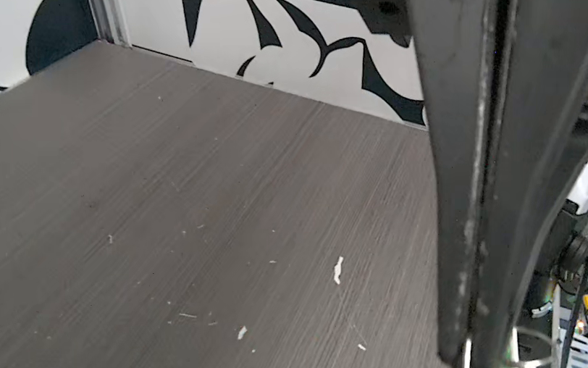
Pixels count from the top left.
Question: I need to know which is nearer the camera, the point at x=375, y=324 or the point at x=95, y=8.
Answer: the point at x=375, y=324

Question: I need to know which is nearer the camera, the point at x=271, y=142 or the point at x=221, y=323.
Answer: the point at x=221, y=323

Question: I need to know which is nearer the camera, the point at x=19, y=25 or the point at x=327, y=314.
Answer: the point at x=327, y=314

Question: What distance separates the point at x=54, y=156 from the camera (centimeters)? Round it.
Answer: 72 cm

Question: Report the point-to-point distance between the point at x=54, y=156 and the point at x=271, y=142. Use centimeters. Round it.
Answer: 26 cm

